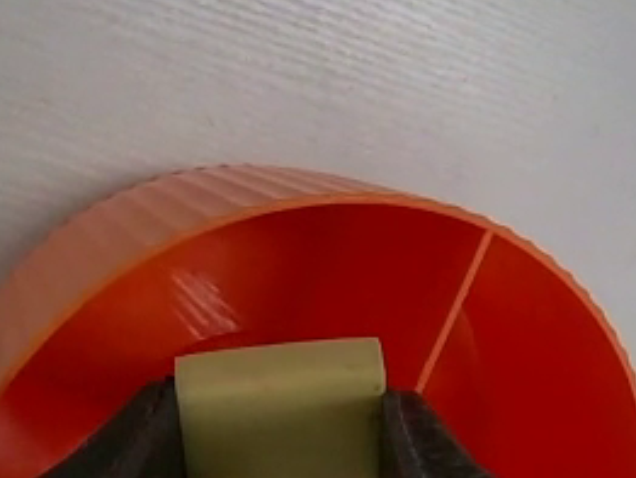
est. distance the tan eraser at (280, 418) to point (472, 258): 2.2 inches
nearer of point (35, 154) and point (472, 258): Point (472, 258)
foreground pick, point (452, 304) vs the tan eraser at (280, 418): The tan eraser at (280, 418)
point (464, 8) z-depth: 10.7 inches
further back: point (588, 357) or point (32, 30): Point (32, 30)
